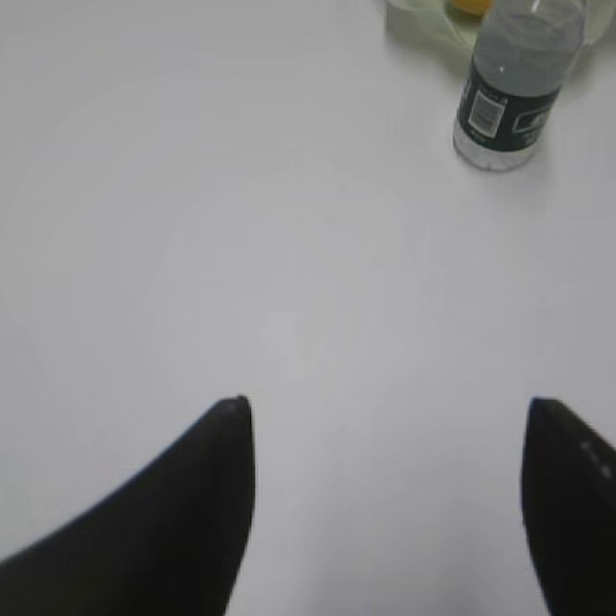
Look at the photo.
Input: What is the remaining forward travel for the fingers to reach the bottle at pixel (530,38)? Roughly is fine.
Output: 28 cm.
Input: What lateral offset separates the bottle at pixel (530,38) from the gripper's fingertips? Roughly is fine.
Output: Right: 8 cm.
